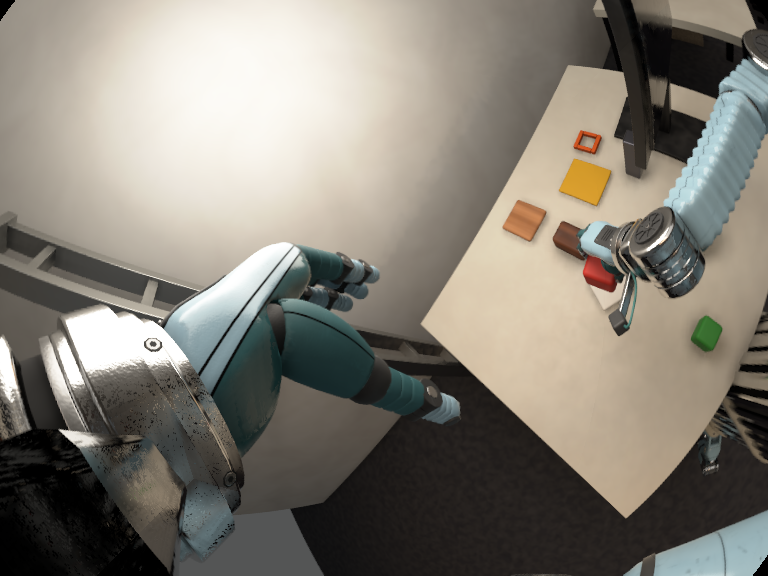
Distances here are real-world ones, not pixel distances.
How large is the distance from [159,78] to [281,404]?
1211mm

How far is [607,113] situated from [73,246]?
144.6 cm

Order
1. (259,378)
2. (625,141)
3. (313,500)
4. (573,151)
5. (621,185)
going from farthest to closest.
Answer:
(313,500) > (573,151) > (621,185) > (625,141) > (259,378)

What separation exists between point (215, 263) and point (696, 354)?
1.182 metres

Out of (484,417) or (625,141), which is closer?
(625,141)

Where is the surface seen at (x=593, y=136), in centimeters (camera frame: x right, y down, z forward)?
(58.8, -42.5, 55.6)

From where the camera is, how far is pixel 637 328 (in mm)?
426

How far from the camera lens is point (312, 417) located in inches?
48.48

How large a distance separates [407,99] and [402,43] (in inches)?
7.35

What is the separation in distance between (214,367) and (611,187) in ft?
2.685

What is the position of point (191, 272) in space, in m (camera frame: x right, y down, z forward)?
(-0.529, -0.043, 0.650)

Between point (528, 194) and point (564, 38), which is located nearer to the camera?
point (528, 194)

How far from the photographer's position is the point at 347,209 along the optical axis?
0.820 metres

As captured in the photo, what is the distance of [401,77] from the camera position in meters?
0.673

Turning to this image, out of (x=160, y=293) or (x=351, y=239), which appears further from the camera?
(x=351, y=239)

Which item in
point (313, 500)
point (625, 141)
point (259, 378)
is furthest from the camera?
point (313, 500)

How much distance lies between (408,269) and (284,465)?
131.2cm

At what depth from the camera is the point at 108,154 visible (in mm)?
380

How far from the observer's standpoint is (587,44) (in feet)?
3.087

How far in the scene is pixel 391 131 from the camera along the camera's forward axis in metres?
0.757

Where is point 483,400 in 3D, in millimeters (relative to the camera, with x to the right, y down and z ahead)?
(527, 596, 1349)

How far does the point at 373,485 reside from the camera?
1663 millimetres

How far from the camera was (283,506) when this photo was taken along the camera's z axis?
1650mm
